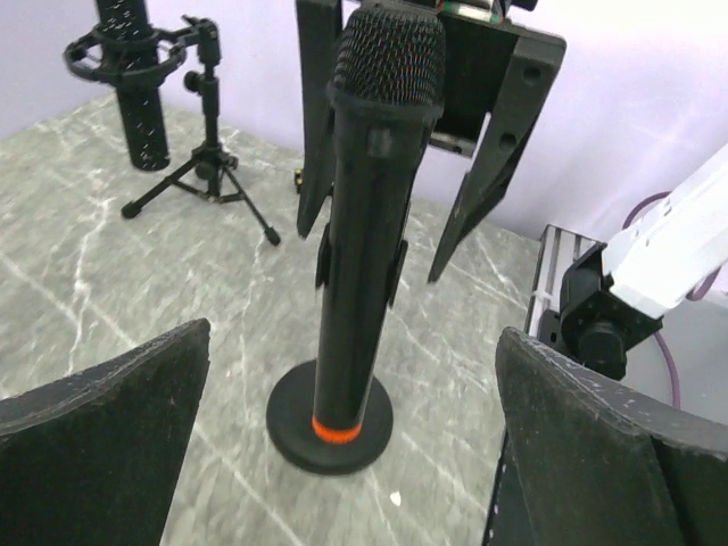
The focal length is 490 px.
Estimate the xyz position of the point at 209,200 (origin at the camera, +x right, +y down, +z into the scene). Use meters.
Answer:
(-0.186, -0.087, 0.596)

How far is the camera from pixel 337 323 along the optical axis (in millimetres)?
255

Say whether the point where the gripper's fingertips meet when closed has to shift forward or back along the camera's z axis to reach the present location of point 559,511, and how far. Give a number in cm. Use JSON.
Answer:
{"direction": "back", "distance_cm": 5.2}

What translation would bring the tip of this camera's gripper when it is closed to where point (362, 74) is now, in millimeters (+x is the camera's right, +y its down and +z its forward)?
(3, -92, 33)

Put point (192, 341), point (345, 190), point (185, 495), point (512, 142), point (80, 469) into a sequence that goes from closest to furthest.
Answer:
1. point (80, 469)
2. point (192, 341)
3. point (345, 190)
4. point (512, 142)
5. point (185, 495)

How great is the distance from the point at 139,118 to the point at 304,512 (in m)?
0.373

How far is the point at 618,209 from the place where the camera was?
67.3 centimetres

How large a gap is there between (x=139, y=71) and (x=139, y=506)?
1.319 feet

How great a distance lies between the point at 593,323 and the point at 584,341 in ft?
0.055

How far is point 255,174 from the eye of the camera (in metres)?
0.685

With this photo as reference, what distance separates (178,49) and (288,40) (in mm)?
295

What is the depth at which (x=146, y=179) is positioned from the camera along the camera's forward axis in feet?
2.078

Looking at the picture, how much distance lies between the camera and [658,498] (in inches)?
2.51

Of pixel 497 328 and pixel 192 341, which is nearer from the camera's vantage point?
pixel 192 341

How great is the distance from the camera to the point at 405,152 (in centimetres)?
19.8

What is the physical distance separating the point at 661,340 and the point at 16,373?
65.9 cm

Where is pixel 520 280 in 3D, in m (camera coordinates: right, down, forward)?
(0.198, 0.009, 0.617)

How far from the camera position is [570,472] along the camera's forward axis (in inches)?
3.62

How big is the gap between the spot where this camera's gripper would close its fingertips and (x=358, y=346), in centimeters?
11.6

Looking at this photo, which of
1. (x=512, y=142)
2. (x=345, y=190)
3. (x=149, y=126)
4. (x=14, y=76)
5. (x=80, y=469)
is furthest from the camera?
(x=14, y=76)

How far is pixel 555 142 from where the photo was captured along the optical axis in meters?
0.650

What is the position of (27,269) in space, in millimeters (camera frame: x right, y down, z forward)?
(-337, -4, 494)

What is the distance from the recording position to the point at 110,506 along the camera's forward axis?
94 millimetres

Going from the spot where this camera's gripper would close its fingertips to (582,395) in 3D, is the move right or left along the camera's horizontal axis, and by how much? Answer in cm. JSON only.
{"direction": "right", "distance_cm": 4.5}

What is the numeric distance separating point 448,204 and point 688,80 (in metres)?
0.322

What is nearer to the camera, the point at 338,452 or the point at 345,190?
the point at 345,190

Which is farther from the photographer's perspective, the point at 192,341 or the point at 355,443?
the point at 355,443
